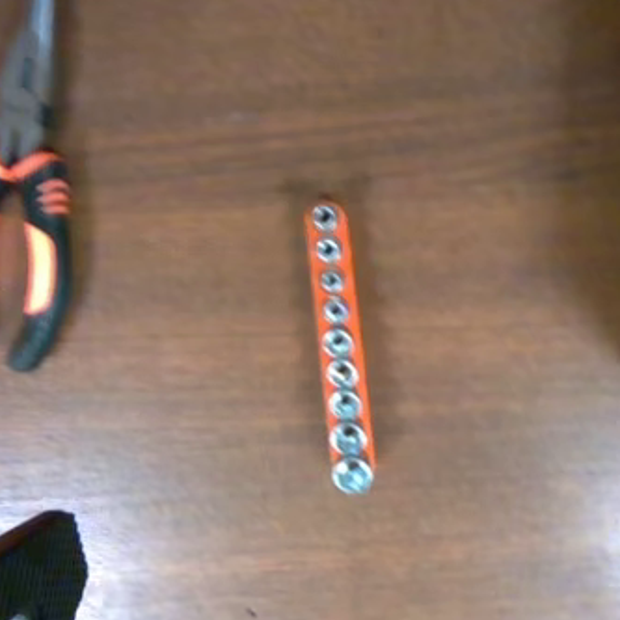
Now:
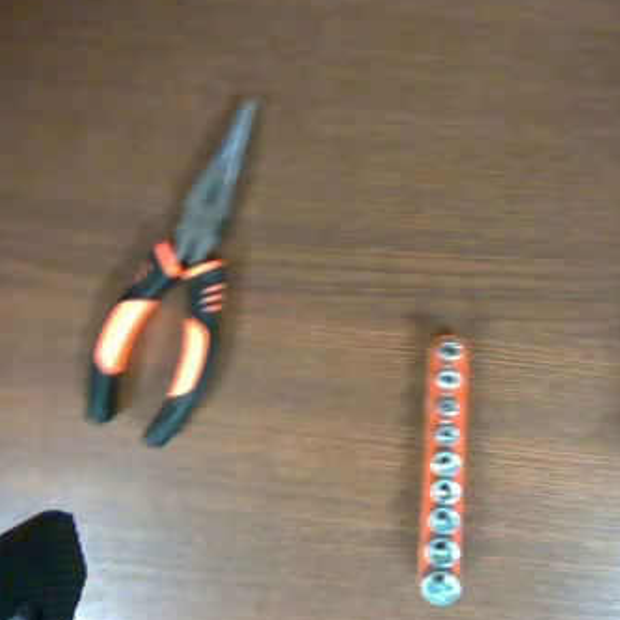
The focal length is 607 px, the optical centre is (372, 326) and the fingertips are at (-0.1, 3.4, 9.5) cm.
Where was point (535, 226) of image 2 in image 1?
[407, 62]
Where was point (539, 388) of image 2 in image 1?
[435, 249]
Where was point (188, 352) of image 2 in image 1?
[36, 262]
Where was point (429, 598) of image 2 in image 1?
[344, 488]
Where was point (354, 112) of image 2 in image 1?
out of view
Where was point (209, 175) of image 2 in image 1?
[17, 53]
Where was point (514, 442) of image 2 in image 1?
[416, 312]
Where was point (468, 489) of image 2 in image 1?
[370, 368]
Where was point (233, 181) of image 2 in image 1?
[48, 56]
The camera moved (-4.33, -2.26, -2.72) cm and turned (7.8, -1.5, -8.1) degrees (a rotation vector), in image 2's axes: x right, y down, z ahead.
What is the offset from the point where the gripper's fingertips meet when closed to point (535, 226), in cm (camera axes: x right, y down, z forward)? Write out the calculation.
Same point in image 1: (407, 62)
Lens distortion: small
With the camera's turn undone = (407, 62) rotated by (-7.8, 1.5, 8.1) degrees = (451, 163)
Shift in x = 451 - 535 = -84 px
Pixels from centre = 451 - 372 = 79 px
Depth = (focal length * move right - pixels from centre * move ahead) / shift = (607 * (-4.33) - 79 * (-2.72)) / (-84) = (-2628.31 - (-214.88)) / (-84) = -2413.43 / (-84) = 28.7 cm
Right of the camera = (x - centre x) * depth / focal length = (535 - 372) * 28.7 / 607 = 7.7 cm
Down from the camera = (y - centre y) * depth / focal length = (226 - 326) * 28.7 / 607 = -4.7 cm
From the fingertips = (right, down, depth) - fingertips = (7.7, -4.7, 28.7) - (-0.1, 3.4, 9.5) = (7.8, -8.1, 19.2) cm
Between the fingers? no
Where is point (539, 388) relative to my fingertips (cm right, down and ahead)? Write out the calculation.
Same point in image 1: (435, 249)
Lens distortion: small
With the camera's turn undone = (435, 249) rotated by (-7.8, 1.5, 8.1) degrees = (455, 342)
Shift in x = 455 - 539 = -84 px
Pixels from centre = 455 - 372 = 83 px
Depth = (focal length * move right - pixels from centre * move ahead) / shift = (607 * (-4.33) - 83 * (-2.72)) / (-84) = (-2628.31 - (-225.76)) / (-84) = -2402.55 / (-84) = 28.6 cm
Right of the camera = (x - centre x) * depth / focal length = (539 - 372) * 28.6 / 607 = 7.9 cm
Down from the camera = (y - centre y) * depth / focal length = (388 - 326) * 28.6 / 607 = 2.9 cm
From the fingertips = (right, down, depth) - fingertips = (7.9, 2.9, 28.6) - (-0.1, 3.4, 9.5) = (8.0, -0.5, 19.1) cm
Between the fingers? no
